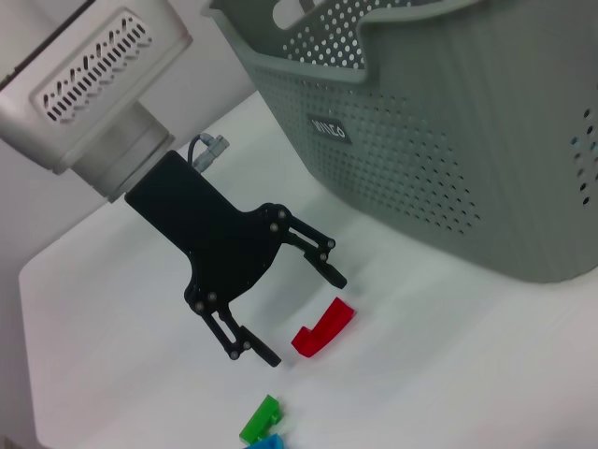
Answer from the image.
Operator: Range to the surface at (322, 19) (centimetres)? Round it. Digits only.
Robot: 58
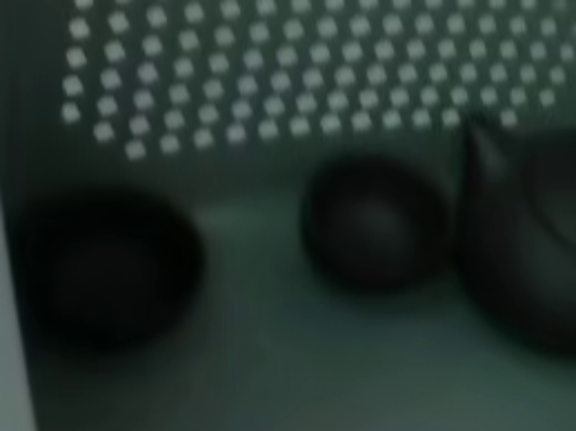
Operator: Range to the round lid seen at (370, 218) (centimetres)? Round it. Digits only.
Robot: 42
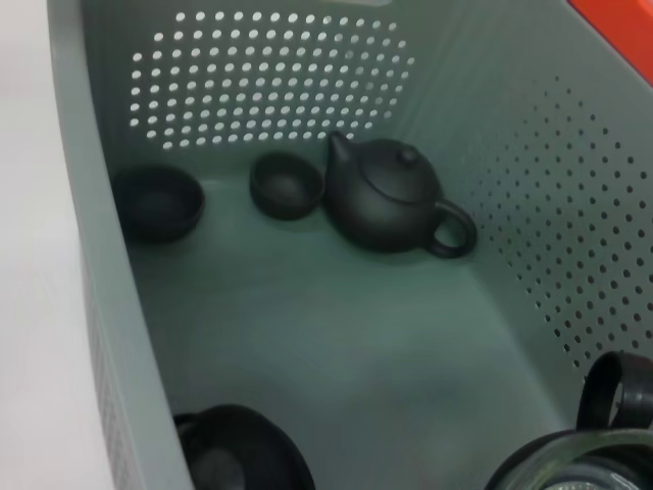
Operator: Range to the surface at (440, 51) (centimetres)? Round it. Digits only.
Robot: 38
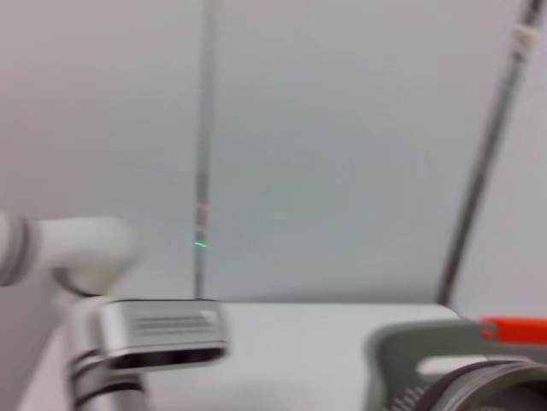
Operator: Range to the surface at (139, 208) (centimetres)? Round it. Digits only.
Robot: 70
